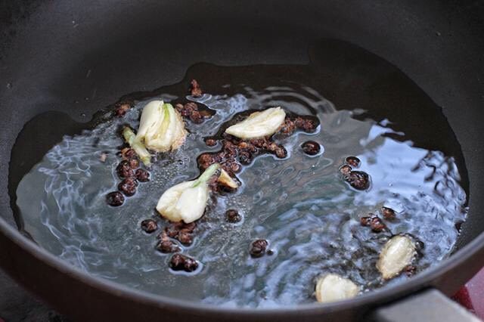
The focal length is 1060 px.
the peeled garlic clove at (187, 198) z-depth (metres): 0.365
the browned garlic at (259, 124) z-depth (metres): 0.397
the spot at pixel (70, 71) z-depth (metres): 0.425
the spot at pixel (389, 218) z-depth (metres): 0.372
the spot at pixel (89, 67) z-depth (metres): 0.428
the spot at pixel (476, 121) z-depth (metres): 0.416
